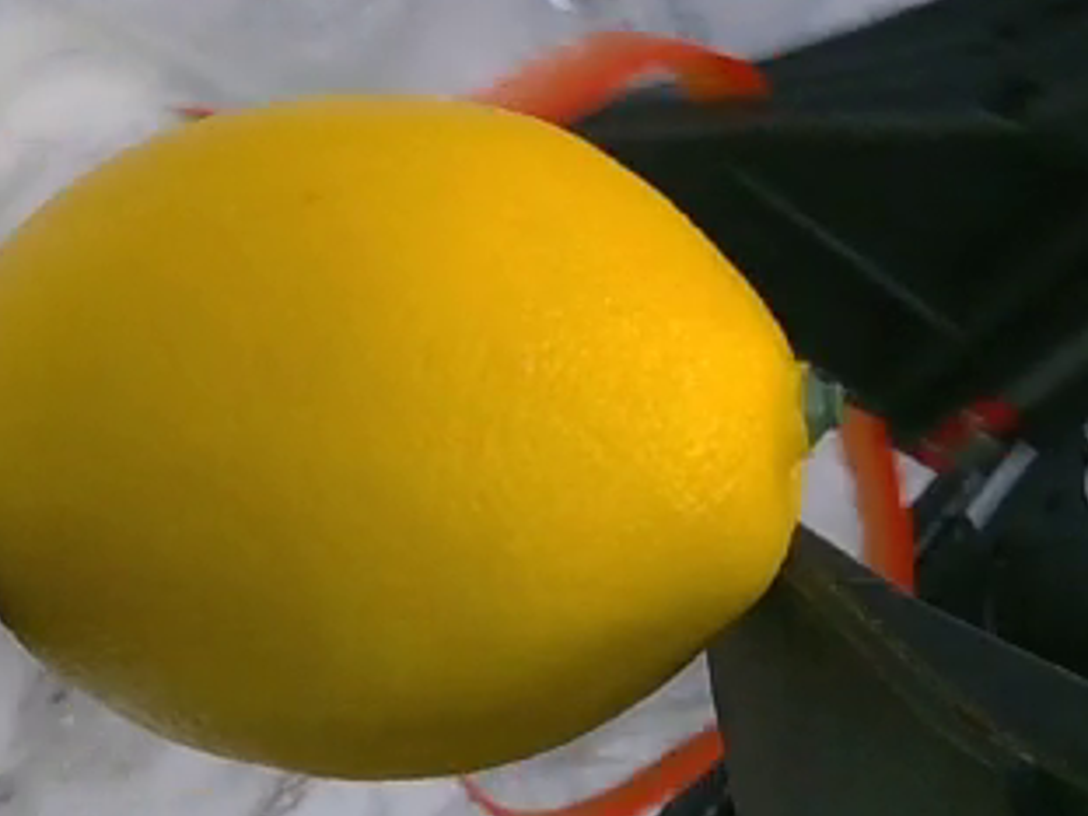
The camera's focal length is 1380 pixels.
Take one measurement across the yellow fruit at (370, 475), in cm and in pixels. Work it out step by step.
True size ≈ 5.9 cm
Endpoints: (370, 99), (370, 775)
Size in the image = 775 - 99 = 676 px
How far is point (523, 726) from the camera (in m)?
0.117
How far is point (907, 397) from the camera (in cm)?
24.9
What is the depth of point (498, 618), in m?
0.110
